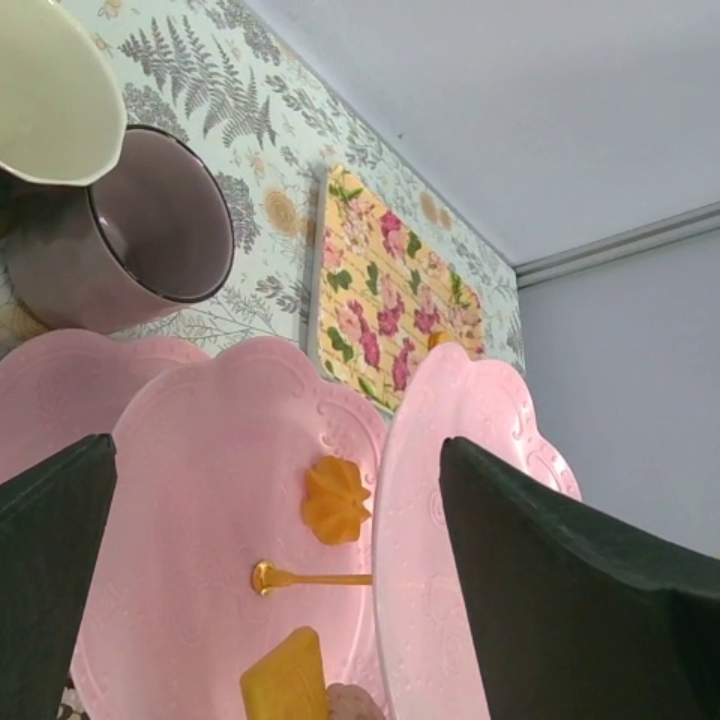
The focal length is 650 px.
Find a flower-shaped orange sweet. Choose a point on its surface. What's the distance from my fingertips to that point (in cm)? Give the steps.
Where the fingertips would meet: pixel (278, 448), depth ≈ 14.9 cm
Flower-shaped orange sweet: pixel (335, 513), depth ≈ 30.1 cm
Forward = object depth - fingertip depth = 30.1 - 14.9 = 15.2 cm
Right of the fingertips ≈ 2.4 cm
Down from the fingertips ≈ 5.0 cm
Total distance = √(forward² + right² + down²) = √(15.2² + 2.4² + 5.0²) = 16.2 cm
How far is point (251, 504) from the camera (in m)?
0.278
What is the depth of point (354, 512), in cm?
30.5
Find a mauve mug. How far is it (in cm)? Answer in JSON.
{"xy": [84, 240], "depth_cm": 28.3}
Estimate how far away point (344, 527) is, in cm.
30.4
